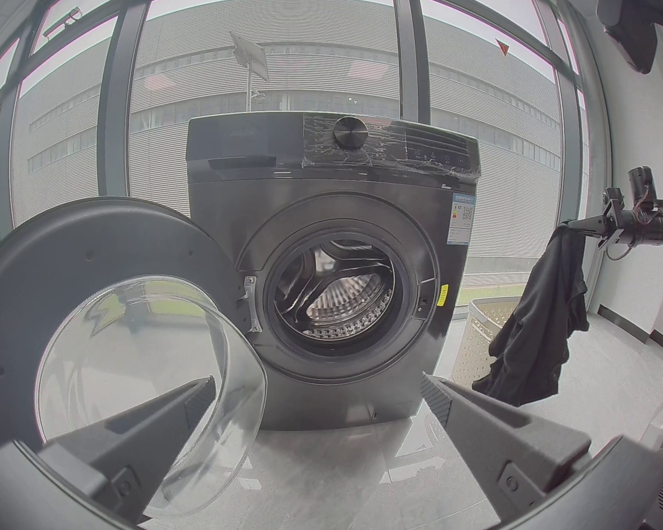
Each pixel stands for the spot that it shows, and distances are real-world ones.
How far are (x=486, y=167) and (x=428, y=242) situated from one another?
106.1 centimetres

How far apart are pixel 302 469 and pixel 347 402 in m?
0.235

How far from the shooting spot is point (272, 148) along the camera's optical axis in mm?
336

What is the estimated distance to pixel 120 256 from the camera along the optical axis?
0.158m

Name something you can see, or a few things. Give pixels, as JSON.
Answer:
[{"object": "drum", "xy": [342, 290]}, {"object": "open door", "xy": [111, 341]}]

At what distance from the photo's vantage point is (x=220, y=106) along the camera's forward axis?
84.1 cm

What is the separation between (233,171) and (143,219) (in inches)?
8.06

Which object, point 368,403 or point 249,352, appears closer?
point 249,352

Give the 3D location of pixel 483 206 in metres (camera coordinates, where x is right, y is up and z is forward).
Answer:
(0.899, 0.342, 1.137)

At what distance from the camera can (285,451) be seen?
0.513m

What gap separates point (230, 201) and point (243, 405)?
0.344 metres

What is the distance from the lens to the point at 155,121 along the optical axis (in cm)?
79.0

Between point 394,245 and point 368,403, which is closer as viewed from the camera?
point 394,245

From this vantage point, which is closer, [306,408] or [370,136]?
[370,136]

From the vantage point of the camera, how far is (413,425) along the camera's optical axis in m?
0.613

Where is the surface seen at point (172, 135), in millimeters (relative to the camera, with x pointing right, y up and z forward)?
(-783, 656, 836)

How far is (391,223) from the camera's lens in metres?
0.424

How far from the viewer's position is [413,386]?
0.576 metres
